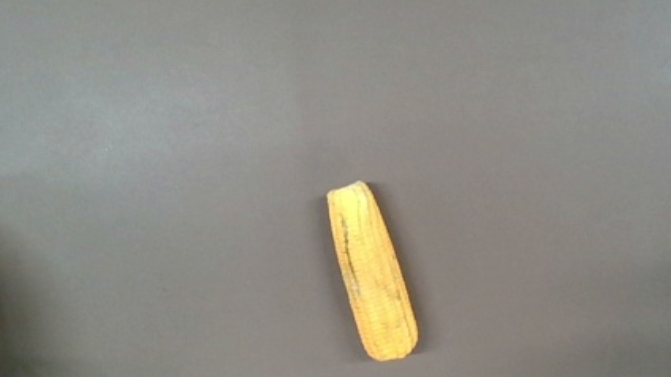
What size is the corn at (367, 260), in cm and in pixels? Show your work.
Physical size ≈ 15.1 cm
Endpoints: (346, 186), (396, 358)
Size in pixels = √((396 - 346)² + (358 - 186)²) = 179 px
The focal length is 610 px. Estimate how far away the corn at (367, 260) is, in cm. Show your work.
Distance = focal length × physical size / size in pixels = 610 × 15.1 / 179 = 51.5 cm
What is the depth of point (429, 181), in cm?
53.9
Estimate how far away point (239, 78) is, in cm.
53.3
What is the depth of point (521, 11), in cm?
51.3
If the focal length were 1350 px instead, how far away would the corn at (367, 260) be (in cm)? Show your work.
Distance = focal length × physical size / size in pixels = 1350 × 15.1 / 179 = 113.9 cm
